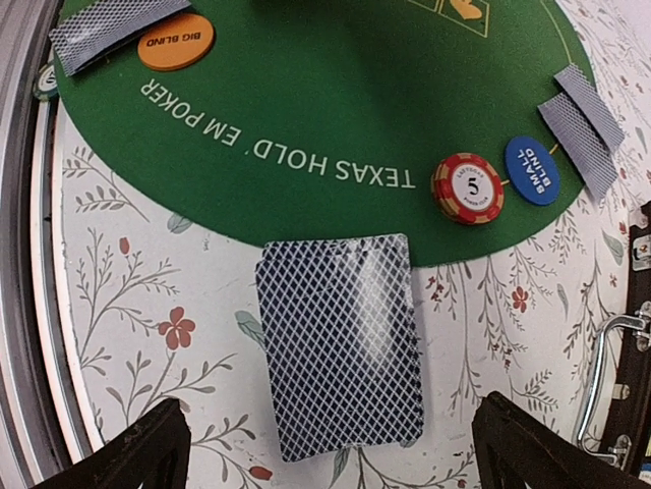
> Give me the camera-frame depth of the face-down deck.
The camera sees the face-down deck at a depth of 5.5 in.
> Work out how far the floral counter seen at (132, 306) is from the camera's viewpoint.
The floral counter seen at (132, 306) is at a depth of 5.7 in.
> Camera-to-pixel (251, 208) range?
From where the picture was taken, pixel (251, 208) is about 6.4 in away.
